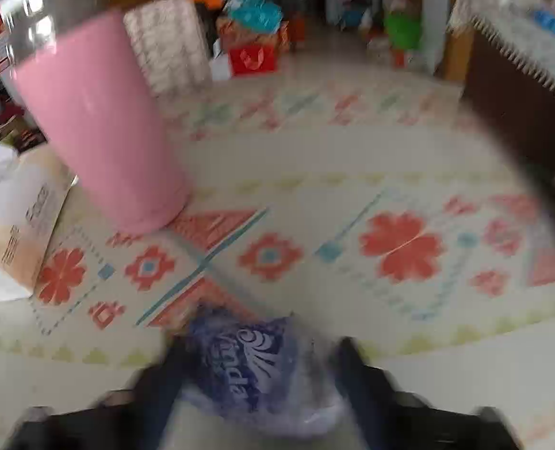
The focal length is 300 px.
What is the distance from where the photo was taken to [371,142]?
234 mm

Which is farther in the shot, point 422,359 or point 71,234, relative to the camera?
point 71,234

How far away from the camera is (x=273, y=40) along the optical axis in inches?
75.91

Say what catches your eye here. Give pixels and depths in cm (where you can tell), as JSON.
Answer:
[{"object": "tall pink tumbler", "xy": [98, 124], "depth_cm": 12.3}, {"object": "crumpled blue wrapper", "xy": [261, 374], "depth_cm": 9.8}, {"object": "white tissue pack", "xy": [8, 230]}, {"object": "table", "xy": [361, 165], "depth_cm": 21.6}]

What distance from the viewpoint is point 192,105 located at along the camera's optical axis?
0.31m

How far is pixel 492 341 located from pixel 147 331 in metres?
0.20

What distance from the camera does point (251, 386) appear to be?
0.10 metres

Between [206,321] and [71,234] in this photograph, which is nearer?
[206,321]

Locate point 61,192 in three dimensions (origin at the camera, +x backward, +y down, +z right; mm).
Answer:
(-219, -37, -198)

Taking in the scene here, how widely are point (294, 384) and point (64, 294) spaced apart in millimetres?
177

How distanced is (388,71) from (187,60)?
2.10 metres

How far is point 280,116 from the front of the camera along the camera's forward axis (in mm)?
270

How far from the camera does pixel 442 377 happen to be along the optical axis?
118mm

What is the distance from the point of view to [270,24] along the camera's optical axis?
69.12 inches

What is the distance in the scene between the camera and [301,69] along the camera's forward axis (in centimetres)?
211.0

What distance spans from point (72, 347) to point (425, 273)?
0.23m

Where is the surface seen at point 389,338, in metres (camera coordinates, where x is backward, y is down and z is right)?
(-0.135, 0.057, 0.058)

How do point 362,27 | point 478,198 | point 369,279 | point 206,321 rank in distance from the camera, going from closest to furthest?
point 206,321 → point 369,279 → point 478,198 → point 362,27
